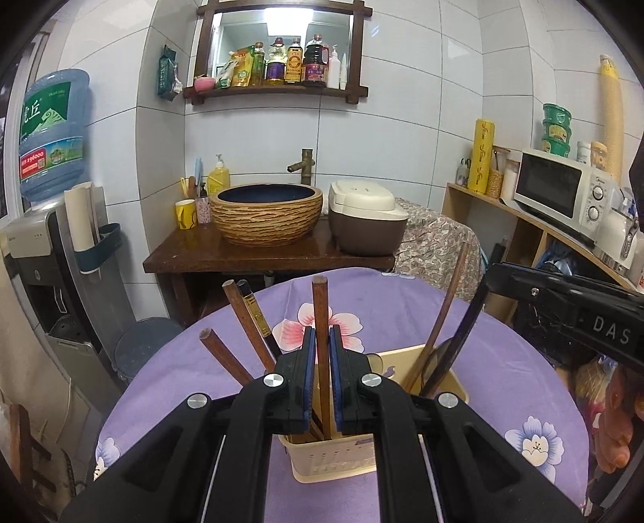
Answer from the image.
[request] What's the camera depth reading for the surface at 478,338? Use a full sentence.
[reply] The surface at 478,338 sits 41 cm from the camera.
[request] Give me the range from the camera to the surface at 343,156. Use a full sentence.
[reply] The photo places the surface at 343,156 at a depth of 101 cm.
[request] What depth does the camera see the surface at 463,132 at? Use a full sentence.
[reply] From the look of it, the surface at 463,132 is 99 cm from the camera.
